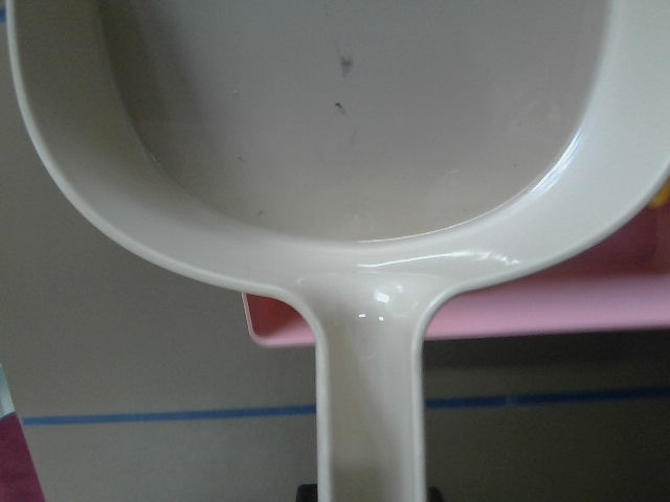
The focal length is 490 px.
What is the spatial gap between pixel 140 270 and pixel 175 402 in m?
0.15

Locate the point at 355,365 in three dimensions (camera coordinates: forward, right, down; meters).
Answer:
(0.137, 0.006, 0.031)

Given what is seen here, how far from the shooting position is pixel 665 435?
1.424 ft

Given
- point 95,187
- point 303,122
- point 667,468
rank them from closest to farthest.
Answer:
1. point 95,187
2. point 303,122
3. point 667,468

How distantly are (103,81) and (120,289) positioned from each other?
1.121 feet

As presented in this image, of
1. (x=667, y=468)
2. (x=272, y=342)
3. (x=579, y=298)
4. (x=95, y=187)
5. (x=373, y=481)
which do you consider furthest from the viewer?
(x=667, y=468)

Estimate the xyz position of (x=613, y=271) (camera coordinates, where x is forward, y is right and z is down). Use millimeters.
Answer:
(354, 203, 13)

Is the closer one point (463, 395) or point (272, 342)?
point (272, 342)

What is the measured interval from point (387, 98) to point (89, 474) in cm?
58.3

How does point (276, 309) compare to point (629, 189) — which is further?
point (276, 309)

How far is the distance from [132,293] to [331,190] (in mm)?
370

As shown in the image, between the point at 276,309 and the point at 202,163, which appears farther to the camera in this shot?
the point at 276,309

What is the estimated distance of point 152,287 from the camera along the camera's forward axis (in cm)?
48.7

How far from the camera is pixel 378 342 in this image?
0.455 feet

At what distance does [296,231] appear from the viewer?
7.47 inches

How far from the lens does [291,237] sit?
0.618 feet

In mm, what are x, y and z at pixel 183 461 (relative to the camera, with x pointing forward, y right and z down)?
(540, -168, 231)

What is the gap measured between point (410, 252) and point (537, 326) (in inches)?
7.21

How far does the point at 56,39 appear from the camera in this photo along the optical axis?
0.18 m

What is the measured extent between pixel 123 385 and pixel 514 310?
41.5 centimetres

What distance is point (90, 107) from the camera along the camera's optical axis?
0.608ft

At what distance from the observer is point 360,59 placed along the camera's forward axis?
187 mm

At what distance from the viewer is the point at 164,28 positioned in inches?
7.53
